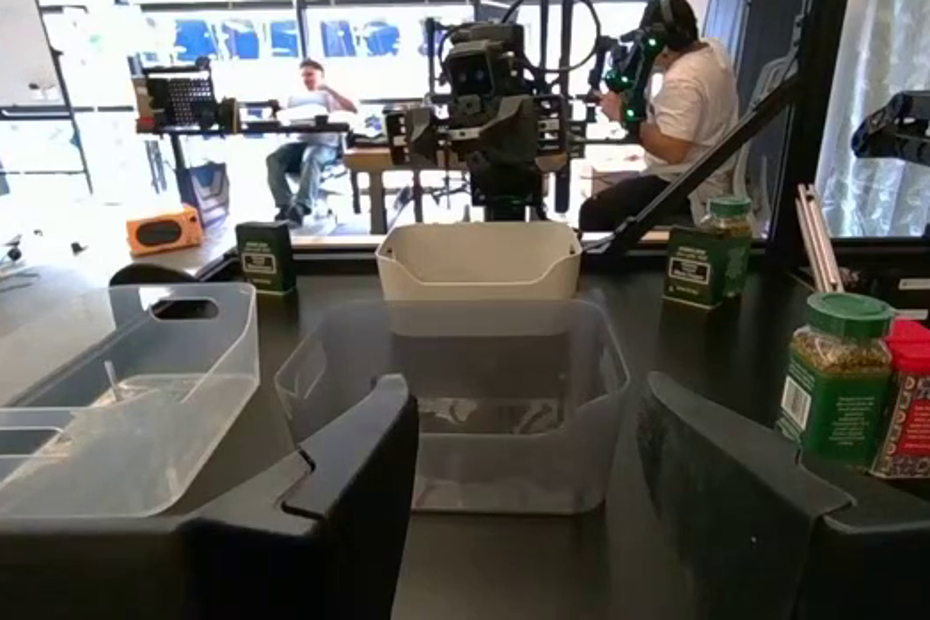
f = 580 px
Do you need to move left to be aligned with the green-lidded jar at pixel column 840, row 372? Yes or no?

no

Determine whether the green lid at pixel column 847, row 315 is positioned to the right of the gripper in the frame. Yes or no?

yes

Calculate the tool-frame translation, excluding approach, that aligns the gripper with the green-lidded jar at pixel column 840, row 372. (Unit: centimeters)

21.7 centimeters to the right, then 10.2 centimeters down

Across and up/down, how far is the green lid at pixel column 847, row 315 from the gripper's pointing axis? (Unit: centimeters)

21.9 centimeters to the right, then 6.8 centimeters down

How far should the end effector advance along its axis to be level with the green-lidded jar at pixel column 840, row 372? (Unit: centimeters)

about 22.1 centimeters

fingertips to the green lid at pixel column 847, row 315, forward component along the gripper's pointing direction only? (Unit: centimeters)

about 23.0 centimeters

